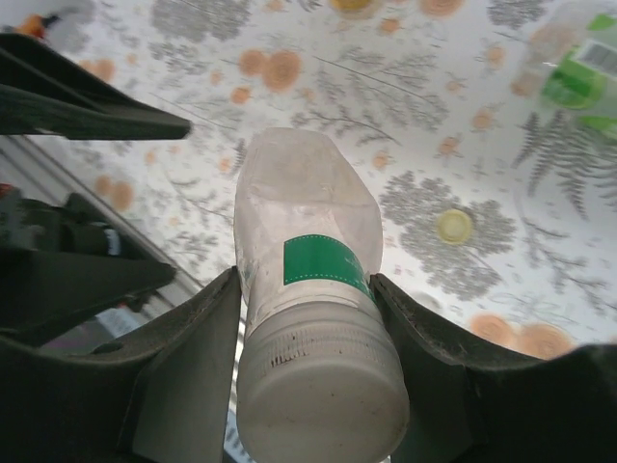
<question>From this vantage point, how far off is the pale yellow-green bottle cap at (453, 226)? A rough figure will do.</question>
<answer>roughly 337 millimeters</answer>
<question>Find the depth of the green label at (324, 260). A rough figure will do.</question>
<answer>roughly 114 millimeters</answer>
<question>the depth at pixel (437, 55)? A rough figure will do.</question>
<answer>roughly 351 millimeters</answer>
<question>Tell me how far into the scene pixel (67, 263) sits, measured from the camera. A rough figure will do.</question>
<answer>roughly 199 millimeters</answer>
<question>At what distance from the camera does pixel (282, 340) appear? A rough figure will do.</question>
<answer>roughly 83 millimeters</answer>
